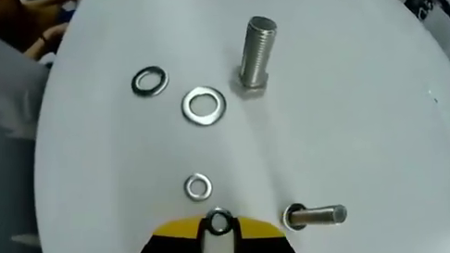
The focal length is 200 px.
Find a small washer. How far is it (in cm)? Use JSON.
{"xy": [203, 120], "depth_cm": 15.2}
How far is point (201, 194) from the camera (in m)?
0.131
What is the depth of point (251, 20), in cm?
10.8
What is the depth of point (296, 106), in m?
0.158
